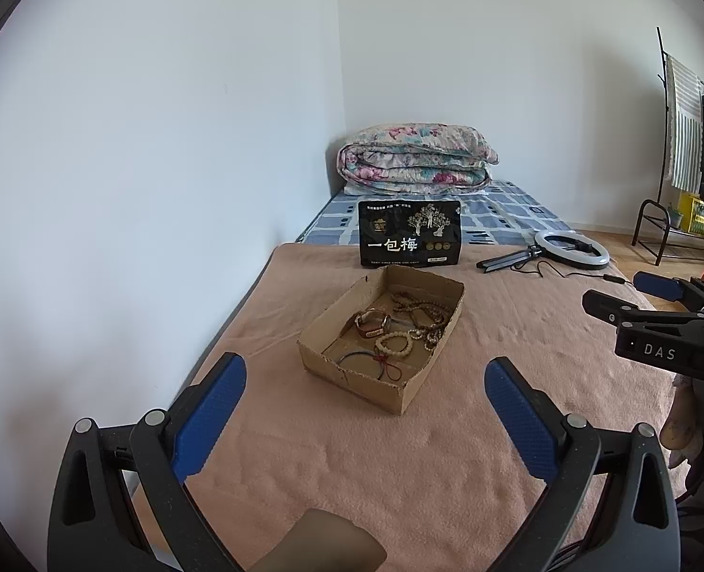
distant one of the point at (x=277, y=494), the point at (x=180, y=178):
the point at (x=180, y=178)
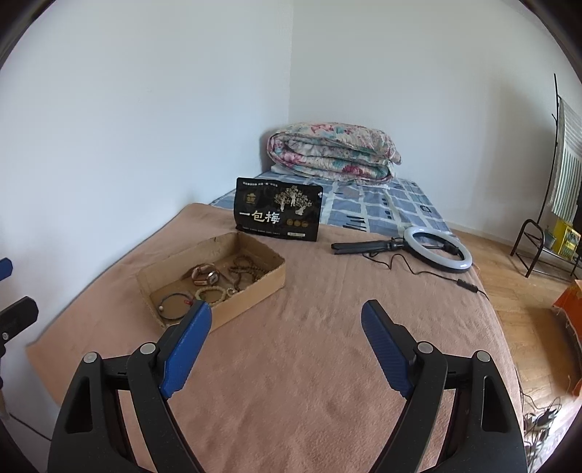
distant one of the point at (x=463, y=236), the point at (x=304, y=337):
the point at (x=463, y=236)
